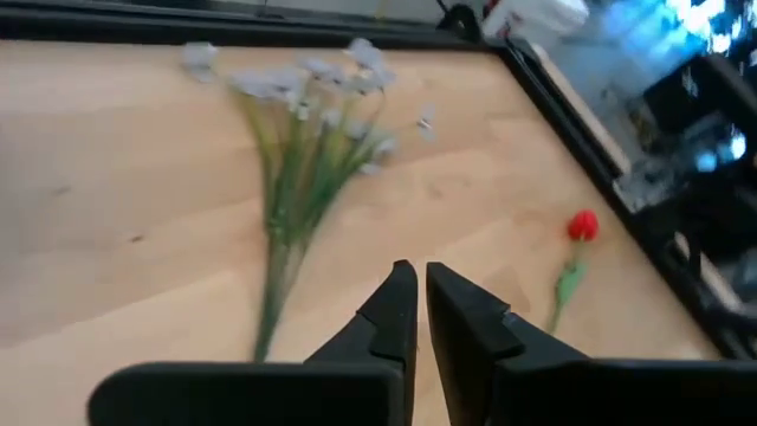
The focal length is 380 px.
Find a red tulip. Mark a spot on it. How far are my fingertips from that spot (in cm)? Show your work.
Where the fingertips would meet: at (417, 284), depth: about 11.0 cm
Red tulip: at (584, 224), depth: about 47.0 cm
Forward = object depth - fingertip depth = 47.0 - 11.0 = 36.0 cm
Right of the fingertips: about 24.0 cm
Down from the fingertips: about -1.1 cm
Total distance = sqrt(forward^2 + right^2 + down^2) = sqrt(36.0^2 + 24.0^2 + (-1.1)^2) = 43.3 cm
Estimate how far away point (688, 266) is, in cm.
54.4
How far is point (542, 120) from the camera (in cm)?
59.7
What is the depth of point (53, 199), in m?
0.228
